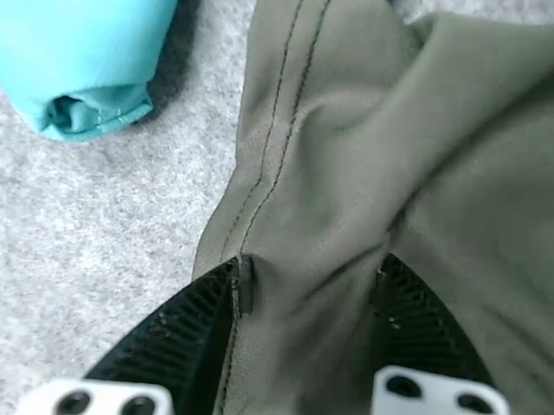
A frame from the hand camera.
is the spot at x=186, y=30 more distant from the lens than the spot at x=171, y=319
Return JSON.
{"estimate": true}
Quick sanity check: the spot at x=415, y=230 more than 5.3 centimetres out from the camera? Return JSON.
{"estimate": true}
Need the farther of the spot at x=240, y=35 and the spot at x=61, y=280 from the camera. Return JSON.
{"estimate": "spot at x=61, y=280"}
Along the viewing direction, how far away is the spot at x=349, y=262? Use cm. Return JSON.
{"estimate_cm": 13.0}
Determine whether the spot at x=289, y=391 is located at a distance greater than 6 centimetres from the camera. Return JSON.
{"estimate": true}
